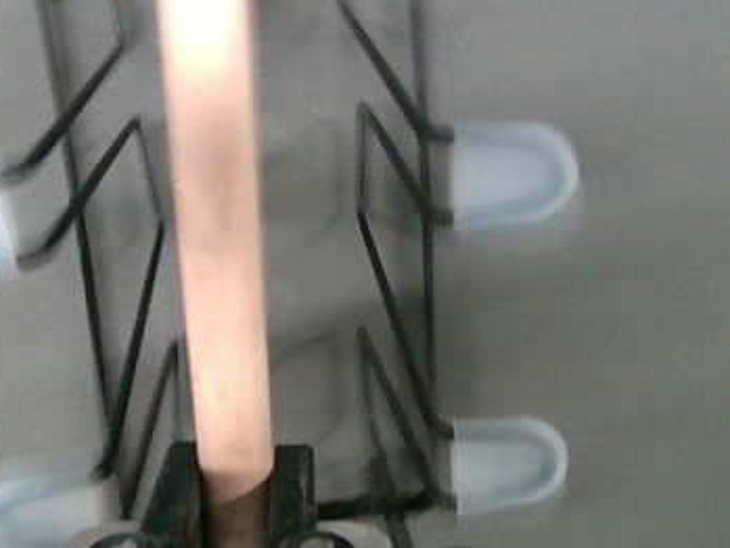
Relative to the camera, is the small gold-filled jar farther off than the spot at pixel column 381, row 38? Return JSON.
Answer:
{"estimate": null}
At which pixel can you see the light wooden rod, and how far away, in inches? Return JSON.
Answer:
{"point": [214, 193], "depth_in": 5}
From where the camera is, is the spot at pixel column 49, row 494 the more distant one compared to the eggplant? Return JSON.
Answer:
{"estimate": null}
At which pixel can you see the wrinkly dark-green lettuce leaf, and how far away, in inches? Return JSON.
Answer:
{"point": null, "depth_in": null}
